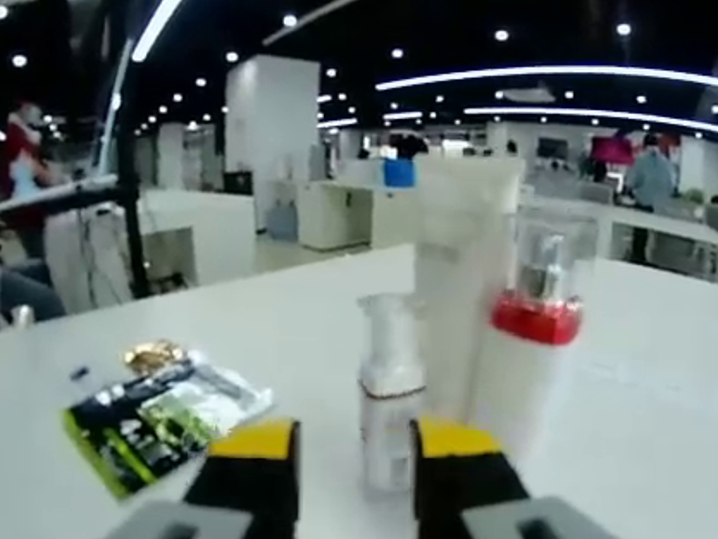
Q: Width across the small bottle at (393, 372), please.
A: 1.2 inches
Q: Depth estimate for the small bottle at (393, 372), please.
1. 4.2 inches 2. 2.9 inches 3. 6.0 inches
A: 3
